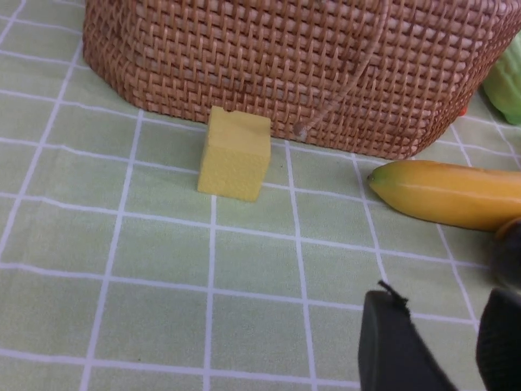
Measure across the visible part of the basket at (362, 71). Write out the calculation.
Physical size ≈ 23.5 cm
Edge pixels: (103, 79), (482, 79)
Apparent size = 482 - 103 = 379 px
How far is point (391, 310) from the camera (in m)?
0.10
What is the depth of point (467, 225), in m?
0.30
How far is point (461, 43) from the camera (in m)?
0.27
